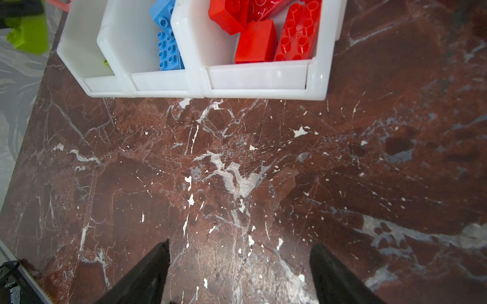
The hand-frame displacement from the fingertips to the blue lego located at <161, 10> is eighty-two millimetres left, one hundred thirty-six millimetres up and one hundred eighty-one millimetres forward.
